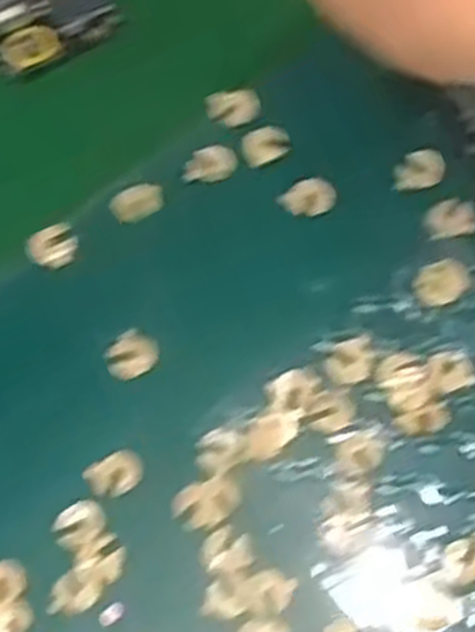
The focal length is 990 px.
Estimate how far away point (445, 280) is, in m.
0.429
